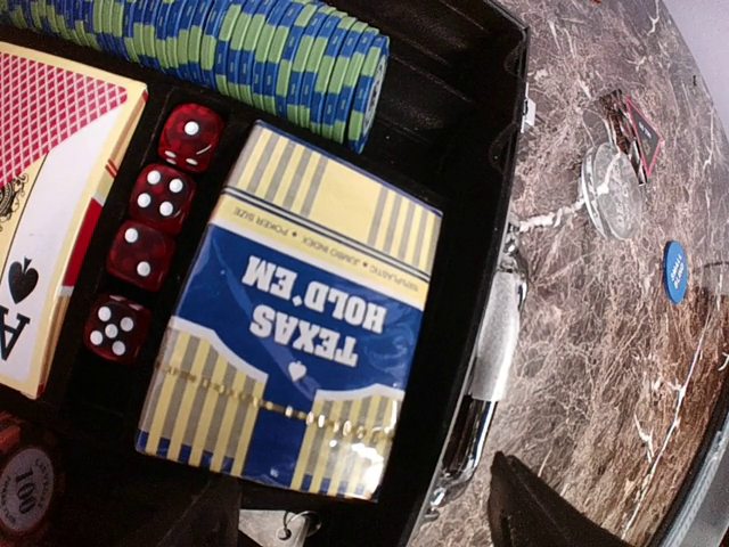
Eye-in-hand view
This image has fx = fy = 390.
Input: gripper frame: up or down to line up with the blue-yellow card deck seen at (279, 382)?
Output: up
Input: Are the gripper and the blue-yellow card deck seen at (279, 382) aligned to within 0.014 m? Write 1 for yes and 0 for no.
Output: 0
